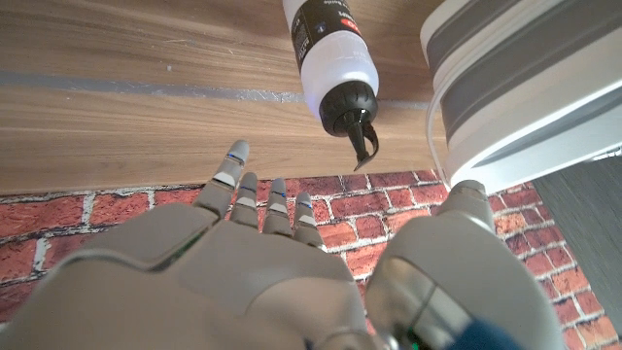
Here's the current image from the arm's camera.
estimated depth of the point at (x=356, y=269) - 21.1 in.
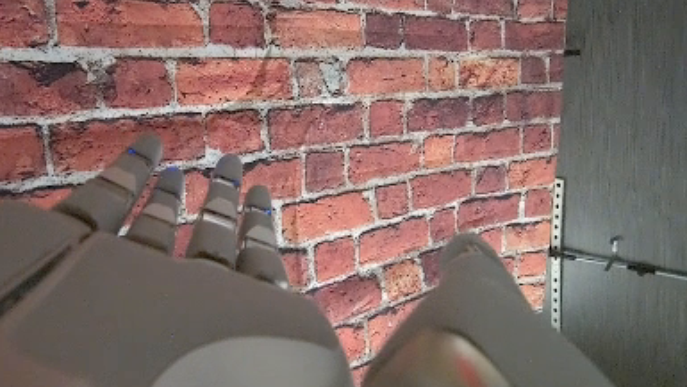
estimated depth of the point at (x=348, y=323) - 26.9 in.
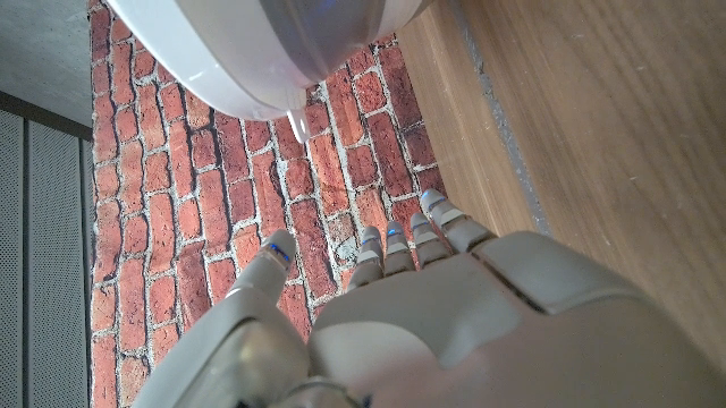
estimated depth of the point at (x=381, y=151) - 21.4 in.
